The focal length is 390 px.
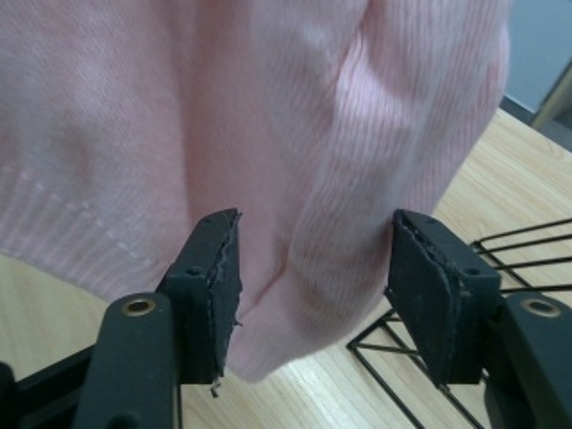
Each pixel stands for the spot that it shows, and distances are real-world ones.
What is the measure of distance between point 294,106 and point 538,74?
1.502 metres

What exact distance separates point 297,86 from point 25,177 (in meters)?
0.103

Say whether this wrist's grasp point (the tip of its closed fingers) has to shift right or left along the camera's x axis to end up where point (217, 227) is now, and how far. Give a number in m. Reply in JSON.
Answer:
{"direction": "left", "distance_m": 0.024}

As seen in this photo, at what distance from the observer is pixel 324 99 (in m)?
0.088

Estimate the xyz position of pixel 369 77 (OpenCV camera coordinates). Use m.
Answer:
(0.018, -0.030, 0.086)

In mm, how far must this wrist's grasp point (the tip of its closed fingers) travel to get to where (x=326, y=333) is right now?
37

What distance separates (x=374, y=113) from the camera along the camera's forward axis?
86mm

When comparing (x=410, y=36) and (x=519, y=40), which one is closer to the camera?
(x=410, y=36)

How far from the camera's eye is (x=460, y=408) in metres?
0.266

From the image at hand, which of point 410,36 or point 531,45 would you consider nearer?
point 410,36

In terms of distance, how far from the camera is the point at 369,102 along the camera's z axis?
0.086 metres

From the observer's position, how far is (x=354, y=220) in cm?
9.8

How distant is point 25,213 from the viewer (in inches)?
5.49

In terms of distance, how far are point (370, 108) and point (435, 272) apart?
38 mm

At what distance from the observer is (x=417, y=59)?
89mm

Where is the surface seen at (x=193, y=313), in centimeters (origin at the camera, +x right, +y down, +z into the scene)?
(-1.7, 1.8, 7.0)

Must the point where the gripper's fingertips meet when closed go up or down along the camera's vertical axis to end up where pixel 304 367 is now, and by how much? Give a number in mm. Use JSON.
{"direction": "down", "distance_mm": 104}

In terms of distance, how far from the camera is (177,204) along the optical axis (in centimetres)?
15.5

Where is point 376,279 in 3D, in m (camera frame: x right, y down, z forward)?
(0.027, 0.020, 0.118)

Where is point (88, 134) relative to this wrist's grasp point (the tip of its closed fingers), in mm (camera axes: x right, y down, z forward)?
(-72, -32, 13)

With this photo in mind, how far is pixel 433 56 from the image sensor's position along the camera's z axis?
3.97 inches

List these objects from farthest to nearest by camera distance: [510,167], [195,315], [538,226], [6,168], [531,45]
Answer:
[531,45] > [510,167] > [538,226] > [6,168] > [195,315]

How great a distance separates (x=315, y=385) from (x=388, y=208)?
21.1cm

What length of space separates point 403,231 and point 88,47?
107 millimetres

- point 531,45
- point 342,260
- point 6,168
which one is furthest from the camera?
point 531,45

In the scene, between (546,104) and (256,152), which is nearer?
(256,152)

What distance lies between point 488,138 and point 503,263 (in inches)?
6.65
